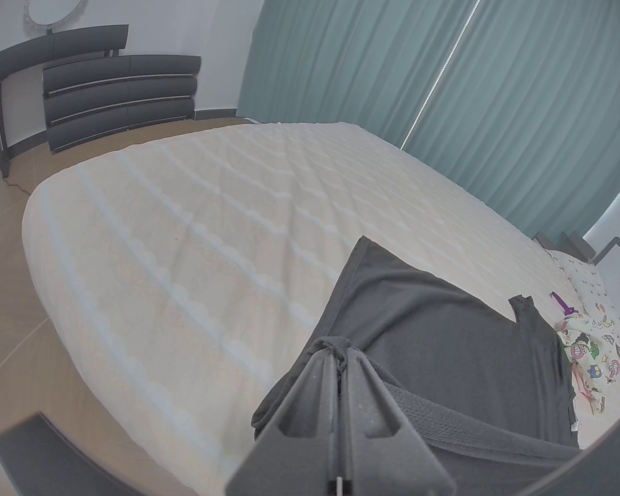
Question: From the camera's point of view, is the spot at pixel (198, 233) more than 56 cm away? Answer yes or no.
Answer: no

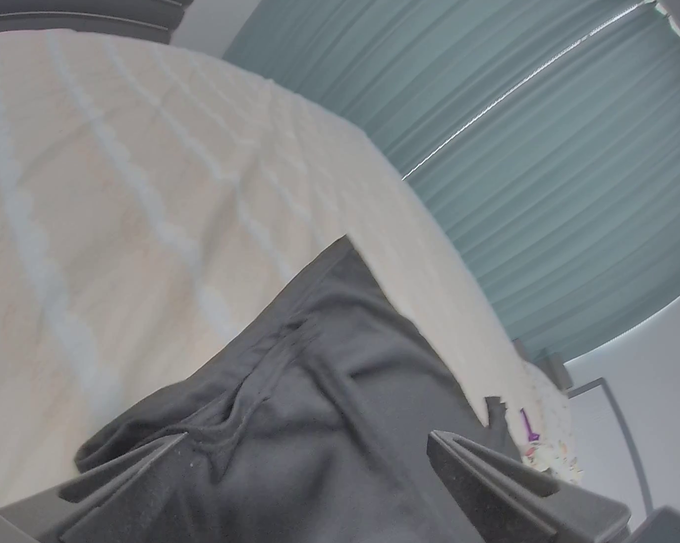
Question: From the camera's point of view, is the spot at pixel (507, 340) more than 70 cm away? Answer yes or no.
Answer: yes

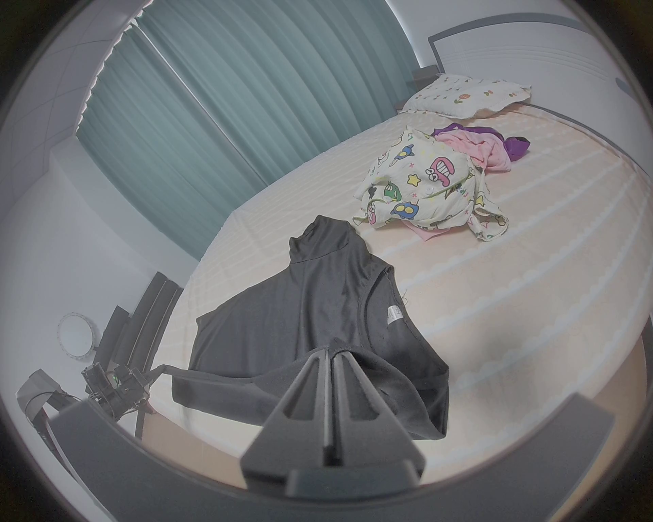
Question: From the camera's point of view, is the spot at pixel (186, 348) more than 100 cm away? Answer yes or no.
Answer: no

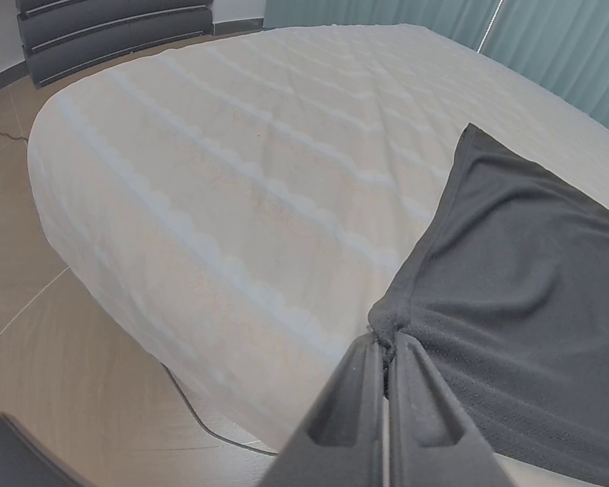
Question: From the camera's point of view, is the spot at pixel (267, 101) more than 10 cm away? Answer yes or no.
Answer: yes

